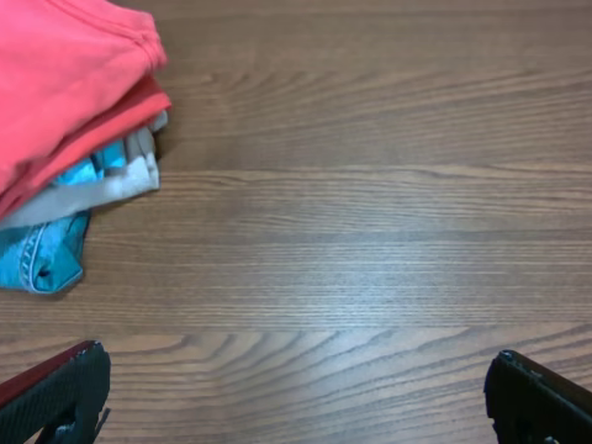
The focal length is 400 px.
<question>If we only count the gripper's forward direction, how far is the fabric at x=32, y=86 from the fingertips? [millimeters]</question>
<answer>That'd be 219 mm.</answer>
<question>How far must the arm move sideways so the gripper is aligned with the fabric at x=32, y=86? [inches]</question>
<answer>7.4 in left, approximately.</answer>
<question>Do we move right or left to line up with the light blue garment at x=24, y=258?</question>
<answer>The answer is left.</answer>
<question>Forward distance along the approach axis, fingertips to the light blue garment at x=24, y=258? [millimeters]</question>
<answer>About 214 mm.</answer>
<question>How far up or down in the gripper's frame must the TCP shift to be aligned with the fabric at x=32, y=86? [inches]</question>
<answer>It's 1.4 in up in the gripper's frame.</answer>
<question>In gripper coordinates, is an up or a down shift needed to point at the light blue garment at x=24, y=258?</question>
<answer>Move down.</answer>
